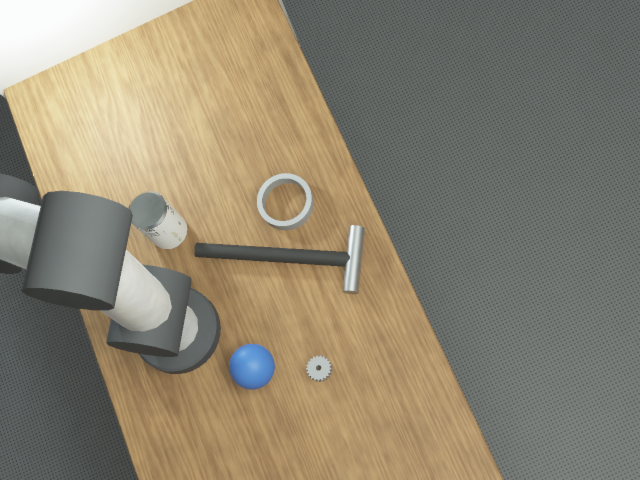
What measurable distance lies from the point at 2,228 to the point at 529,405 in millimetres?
1341

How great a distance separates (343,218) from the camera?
1724 millimetres

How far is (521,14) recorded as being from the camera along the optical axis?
2539 mm

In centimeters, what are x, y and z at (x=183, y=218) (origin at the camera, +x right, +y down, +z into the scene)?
(-23.5, -3.7, 176.5)

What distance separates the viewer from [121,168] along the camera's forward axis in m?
1.82

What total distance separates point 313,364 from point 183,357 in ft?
0.69

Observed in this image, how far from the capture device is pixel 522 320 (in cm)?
232.3

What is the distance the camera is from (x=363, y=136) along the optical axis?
2516 mm

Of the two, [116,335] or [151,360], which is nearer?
[116,335]

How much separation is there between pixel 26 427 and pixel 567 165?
142.3 cm

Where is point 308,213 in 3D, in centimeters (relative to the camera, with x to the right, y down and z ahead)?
(-1.9, -4.4, 172.1)

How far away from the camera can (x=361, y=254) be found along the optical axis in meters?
1.68

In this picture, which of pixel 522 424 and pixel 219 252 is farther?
pixel 522 424

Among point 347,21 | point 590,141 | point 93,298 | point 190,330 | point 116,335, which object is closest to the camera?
point 93,298

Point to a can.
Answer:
[158, 220]

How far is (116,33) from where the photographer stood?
74.48 inches

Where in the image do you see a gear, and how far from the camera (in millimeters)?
[316, 365], 1644 millimeters

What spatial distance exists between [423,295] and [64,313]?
877 mm

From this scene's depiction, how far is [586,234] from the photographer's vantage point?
92.73 inches
